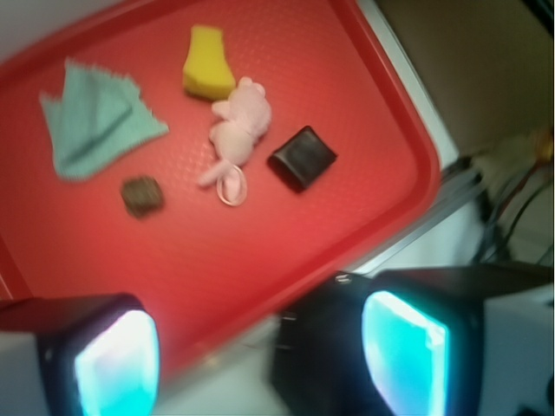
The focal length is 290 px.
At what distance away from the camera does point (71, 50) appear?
0.758 feet

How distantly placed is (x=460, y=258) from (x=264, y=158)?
0.761 ft

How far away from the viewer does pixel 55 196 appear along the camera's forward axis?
229 millimetres

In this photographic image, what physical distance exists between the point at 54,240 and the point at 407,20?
15.45 inches

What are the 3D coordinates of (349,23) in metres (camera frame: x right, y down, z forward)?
(0.086, -0.187, 0.272)

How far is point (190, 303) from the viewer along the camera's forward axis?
9.65 inches

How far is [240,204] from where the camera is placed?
254 millimetres

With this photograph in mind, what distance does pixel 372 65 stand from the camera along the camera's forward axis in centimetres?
27.6

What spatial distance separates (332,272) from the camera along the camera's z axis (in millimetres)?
259

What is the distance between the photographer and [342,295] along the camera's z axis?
0.834 feet

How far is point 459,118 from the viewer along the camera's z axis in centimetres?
28.4

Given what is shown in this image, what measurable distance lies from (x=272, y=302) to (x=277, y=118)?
0.542 feet

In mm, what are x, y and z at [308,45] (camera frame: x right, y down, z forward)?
(43, -160, 269)

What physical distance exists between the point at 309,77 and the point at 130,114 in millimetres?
165

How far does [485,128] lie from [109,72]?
35.7cm

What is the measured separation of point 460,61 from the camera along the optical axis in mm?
255

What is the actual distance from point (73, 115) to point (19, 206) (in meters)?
0.09

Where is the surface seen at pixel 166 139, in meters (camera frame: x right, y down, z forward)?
(-0.084, -0.063, 0.245)
